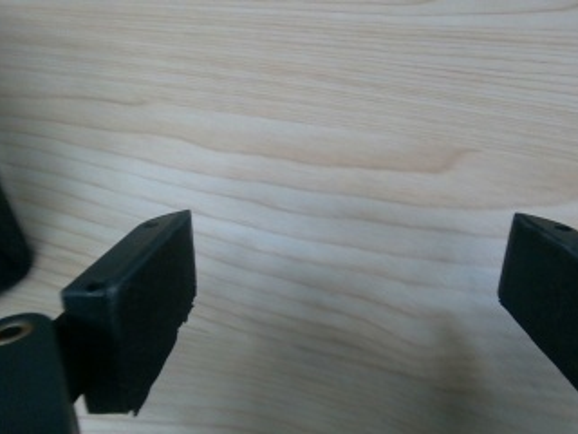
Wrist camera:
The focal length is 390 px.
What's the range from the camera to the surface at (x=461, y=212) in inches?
5.2
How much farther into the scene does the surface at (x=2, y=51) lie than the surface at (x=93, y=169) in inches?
1.7
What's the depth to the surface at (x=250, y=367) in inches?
4.6
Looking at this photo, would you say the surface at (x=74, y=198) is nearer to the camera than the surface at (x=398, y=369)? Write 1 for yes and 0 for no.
0
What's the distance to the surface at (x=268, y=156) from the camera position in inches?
6.0
